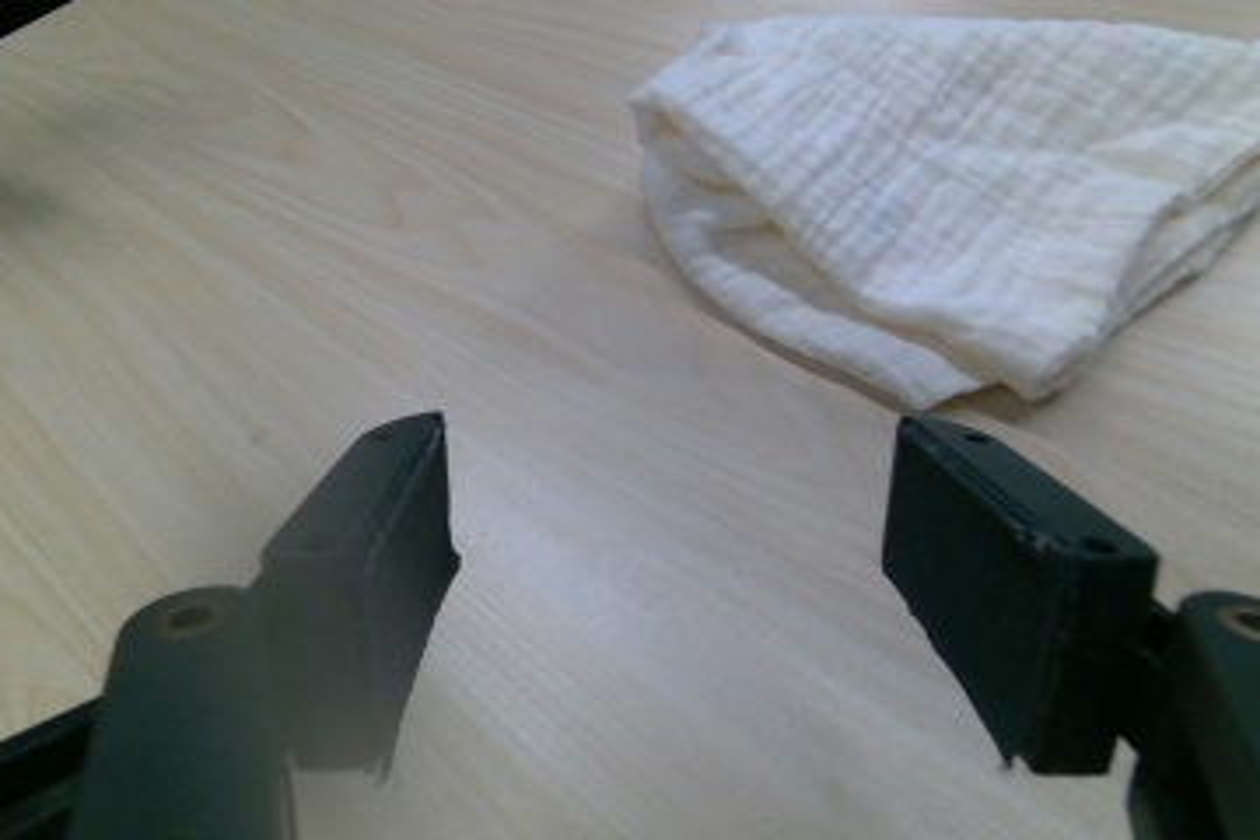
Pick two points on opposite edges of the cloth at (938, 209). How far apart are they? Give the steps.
Physical size ≈ 16.6 cm
Edge pixels: (649, 211), (1258, 207)
Apparent size = √((1258 − 649)² + (211 − 207)²) = 609 px
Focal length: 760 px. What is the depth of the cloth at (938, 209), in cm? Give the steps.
Depth = focal length × physical size / apparent size = 760 × 16.6 / 609 = 20.7 cm
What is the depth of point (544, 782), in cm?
15.4
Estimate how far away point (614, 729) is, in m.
0.158
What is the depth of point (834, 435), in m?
0.191
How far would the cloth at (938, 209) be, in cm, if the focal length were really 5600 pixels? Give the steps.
Depth = focal length × physical size / apparent size = 5600 × 16.6 / 609 = 152.6 cm
